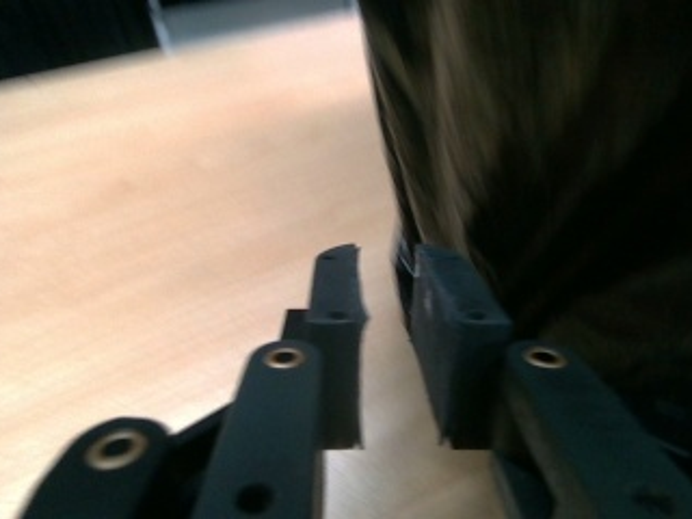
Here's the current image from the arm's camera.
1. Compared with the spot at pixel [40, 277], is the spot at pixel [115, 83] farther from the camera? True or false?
true
